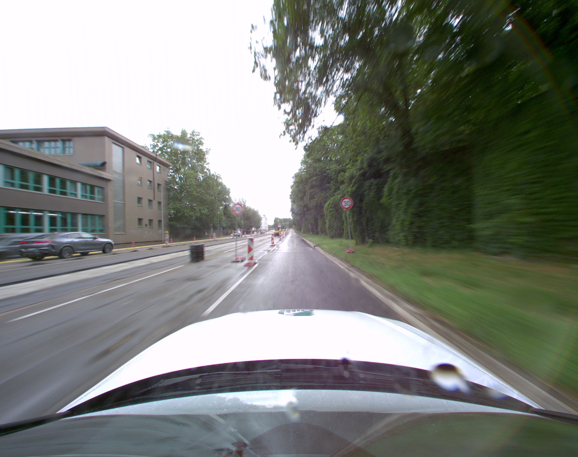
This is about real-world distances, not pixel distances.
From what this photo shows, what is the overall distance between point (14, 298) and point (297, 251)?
1278cm

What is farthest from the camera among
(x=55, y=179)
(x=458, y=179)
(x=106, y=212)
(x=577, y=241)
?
(x=106, y=212)

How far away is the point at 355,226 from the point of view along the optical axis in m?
15.6

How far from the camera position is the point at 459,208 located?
8672 millimetres

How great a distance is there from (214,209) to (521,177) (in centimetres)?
5492

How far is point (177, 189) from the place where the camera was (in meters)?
47.1

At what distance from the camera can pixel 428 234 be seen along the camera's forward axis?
30.5ft

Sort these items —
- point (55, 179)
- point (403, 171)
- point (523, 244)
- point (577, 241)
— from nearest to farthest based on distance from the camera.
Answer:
point (577, 241) < point (523, 244) < point (403, 171) < point (55, 179)

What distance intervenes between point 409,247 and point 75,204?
36346mm

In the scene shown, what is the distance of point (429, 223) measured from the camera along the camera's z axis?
369 inches

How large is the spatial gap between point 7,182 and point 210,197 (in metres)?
35.4

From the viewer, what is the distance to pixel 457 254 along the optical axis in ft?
23.3

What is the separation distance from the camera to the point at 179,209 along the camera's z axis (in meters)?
49.0

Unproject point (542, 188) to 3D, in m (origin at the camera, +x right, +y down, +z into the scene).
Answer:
(6.07, -0.93, 5.26)

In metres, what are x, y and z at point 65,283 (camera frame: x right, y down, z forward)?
(-7.09, 1.75, 6.74)

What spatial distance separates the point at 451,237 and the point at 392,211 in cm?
263

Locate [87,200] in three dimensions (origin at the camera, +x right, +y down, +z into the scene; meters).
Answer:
(-29.32, -3.79, 30.87)

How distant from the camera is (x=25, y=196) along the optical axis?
21536 mm

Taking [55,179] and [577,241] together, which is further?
[55,179]

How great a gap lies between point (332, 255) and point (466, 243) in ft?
18.6

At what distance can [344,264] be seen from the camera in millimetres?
8400

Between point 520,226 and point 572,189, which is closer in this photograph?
point 572,189

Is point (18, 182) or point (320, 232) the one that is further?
point (320, 232)
